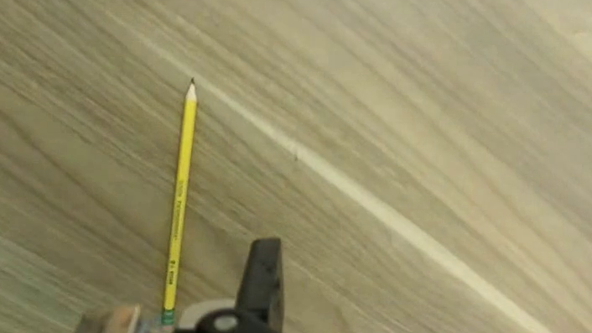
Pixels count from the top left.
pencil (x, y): (181,203)
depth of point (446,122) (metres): 0.403
